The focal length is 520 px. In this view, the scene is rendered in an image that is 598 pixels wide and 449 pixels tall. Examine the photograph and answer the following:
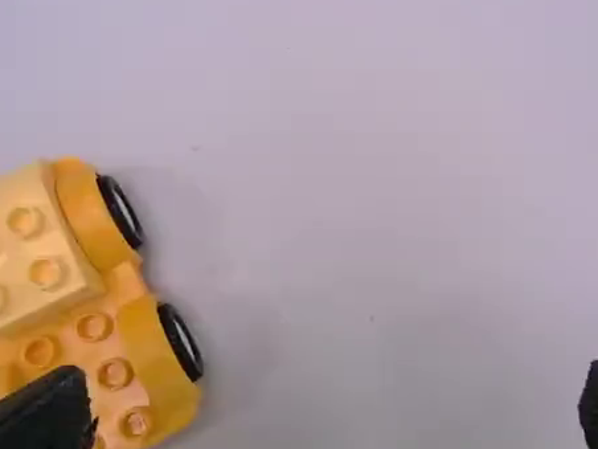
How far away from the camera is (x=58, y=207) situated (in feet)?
0.522

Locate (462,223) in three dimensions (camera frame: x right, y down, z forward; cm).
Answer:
(6.3, -0.1, 19.8)

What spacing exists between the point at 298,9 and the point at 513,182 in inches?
4.49

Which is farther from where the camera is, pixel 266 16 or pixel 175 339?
pixel 266 16

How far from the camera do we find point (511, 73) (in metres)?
0.213

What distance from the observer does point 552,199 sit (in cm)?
20.2

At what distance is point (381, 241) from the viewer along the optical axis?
0.195 metres

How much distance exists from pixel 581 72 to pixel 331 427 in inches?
7.08

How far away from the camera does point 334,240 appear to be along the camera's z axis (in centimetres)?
19.4

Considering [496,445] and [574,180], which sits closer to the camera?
[496,445]

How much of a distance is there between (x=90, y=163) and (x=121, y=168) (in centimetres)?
1.1

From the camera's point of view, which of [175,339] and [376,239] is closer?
[175,339]

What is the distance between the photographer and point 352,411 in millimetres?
181

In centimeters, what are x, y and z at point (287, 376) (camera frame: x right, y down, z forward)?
(-0.4, 5.3, 18.3)

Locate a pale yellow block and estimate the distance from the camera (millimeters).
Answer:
[17, 250], 151 millimeters

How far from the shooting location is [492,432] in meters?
0.181

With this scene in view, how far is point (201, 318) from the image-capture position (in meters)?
0.186

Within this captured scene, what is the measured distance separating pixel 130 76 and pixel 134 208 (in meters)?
0.053
